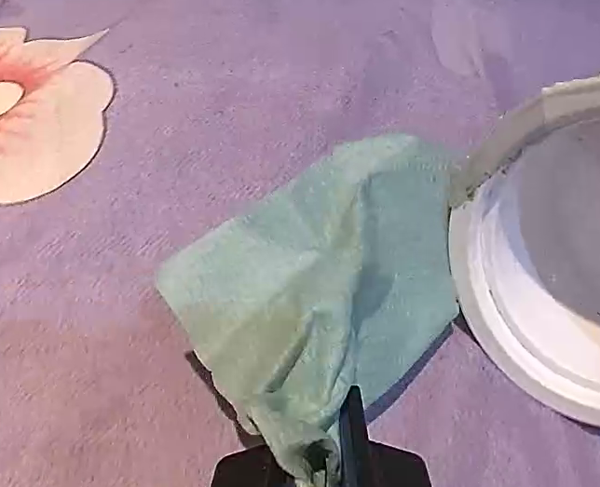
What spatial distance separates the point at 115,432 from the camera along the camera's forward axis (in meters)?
0.133

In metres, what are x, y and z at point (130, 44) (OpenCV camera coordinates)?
(-0.070, -0.083, 0.221)

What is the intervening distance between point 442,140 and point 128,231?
0.110 meters

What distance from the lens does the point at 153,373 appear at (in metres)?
0.143

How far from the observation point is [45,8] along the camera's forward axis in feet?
0.804

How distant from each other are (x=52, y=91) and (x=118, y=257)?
8.2 centimetres

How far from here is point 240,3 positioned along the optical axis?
23.9 cm

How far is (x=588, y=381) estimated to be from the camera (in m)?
0.142

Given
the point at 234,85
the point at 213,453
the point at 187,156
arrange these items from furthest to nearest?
the point at 234,85, the point at 187,156, the point at 213,453

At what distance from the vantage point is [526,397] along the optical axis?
0.146m

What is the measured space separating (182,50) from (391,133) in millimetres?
94

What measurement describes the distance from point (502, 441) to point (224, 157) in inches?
4.80

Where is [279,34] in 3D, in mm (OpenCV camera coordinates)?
(-9, -85, 224)

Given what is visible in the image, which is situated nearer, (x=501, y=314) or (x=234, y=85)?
(x=501, y=314)

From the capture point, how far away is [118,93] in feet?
0.659

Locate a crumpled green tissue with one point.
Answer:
(319, 268)

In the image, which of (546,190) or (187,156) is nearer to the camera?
(546,190)

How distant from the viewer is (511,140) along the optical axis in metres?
0.124
